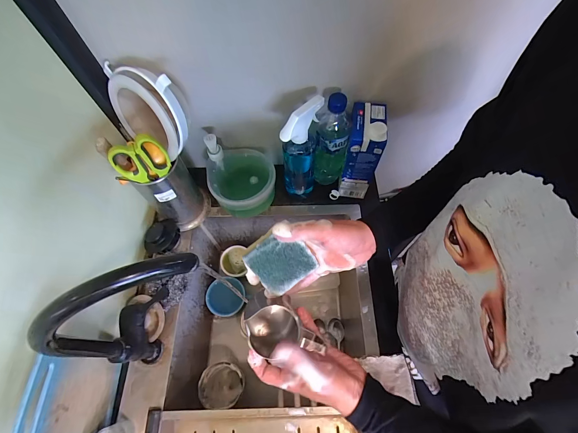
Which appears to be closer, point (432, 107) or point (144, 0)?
point (144, 0)

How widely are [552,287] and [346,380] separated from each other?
0.233 metres

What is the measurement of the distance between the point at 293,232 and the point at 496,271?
204 mm

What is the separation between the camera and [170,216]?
57.9cm

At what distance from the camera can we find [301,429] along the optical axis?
1.619 ft

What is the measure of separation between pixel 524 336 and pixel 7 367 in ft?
1.889

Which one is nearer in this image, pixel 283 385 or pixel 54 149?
pixel 283 385

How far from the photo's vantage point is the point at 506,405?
0.223m

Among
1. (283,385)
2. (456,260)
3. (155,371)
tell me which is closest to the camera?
(456,260)

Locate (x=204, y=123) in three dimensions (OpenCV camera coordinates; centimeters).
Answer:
(-17.6, -19.4, 58.5)

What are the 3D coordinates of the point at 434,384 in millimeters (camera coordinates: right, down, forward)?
(204, 236, 394)

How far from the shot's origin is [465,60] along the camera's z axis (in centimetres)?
46.1

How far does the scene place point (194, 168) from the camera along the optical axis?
2.267ft

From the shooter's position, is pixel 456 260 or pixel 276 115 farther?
pixel 276 115

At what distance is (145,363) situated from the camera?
496 mm

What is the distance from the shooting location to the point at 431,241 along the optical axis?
33.5 cm

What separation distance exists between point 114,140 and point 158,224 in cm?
17.3

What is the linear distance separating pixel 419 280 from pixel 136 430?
0.508m

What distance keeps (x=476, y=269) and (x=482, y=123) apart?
0.245 meters

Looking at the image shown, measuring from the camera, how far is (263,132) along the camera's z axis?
1.951 ft

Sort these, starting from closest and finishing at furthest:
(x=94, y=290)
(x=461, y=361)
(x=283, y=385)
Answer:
(x=94, y=290), (x=461, y=361), (x=283, y=385)

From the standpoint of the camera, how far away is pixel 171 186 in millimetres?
519

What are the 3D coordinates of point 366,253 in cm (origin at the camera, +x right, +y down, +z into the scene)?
(10.5, 5.1, 38.2)
